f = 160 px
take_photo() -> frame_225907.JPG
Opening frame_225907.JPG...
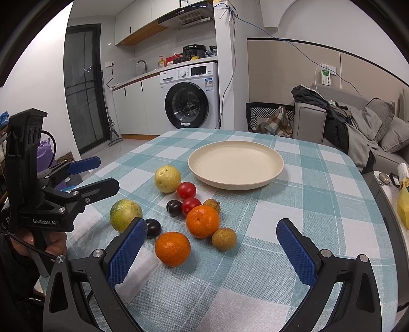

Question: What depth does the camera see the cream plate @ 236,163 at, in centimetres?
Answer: about 34.1 centimeters

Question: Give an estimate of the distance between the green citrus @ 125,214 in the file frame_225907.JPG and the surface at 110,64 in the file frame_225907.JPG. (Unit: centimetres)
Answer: about 273.0 centimeters

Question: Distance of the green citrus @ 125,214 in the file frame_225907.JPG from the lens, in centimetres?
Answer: about 17.3 centimeters

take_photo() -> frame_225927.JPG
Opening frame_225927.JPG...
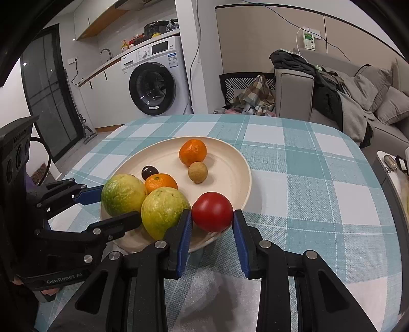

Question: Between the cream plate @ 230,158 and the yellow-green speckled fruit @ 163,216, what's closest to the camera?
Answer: the yellow-green speckled fruit

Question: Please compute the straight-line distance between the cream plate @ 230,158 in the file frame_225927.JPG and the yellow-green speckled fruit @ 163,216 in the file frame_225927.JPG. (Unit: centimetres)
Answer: about 12.9 centimeters

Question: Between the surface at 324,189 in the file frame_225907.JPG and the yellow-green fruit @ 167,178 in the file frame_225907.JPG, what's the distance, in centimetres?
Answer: about 29.0 centimeters

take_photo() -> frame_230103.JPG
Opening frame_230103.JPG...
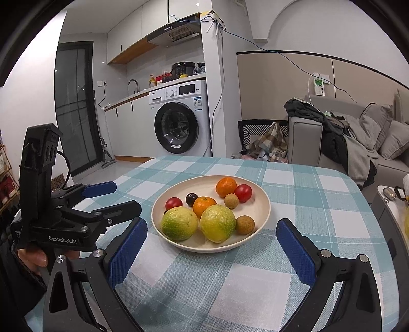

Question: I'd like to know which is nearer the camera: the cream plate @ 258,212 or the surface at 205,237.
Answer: the surface at 205,237

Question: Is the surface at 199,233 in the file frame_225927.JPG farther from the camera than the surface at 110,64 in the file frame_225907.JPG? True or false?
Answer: false

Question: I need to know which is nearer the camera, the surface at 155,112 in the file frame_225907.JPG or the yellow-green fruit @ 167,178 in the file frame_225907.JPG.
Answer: the yellow-green fruit @ 167,178 in the file frame_225907.JPG

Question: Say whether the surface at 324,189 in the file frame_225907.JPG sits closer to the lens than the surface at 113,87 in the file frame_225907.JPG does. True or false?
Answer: true

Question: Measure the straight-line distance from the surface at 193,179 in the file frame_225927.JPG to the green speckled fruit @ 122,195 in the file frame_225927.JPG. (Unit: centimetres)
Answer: about 9.1 centimeters

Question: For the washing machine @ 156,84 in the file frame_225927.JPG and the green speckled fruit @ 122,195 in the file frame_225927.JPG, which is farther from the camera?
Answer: the washing machine

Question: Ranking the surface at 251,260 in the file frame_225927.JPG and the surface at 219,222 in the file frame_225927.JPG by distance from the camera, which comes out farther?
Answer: the surface at 219,222 in the file frame_225927.JPG

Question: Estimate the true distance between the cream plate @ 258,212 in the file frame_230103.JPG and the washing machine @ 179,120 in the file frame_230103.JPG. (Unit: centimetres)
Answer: about 152.1 centimeters

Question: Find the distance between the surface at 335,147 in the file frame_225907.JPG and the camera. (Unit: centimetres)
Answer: about 76.2 centimeters

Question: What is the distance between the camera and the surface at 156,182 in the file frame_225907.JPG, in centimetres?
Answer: about 25.3 centimeters

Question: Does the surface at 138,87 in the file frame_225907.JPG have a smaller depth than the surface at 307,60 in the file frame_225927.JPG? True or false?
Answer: false

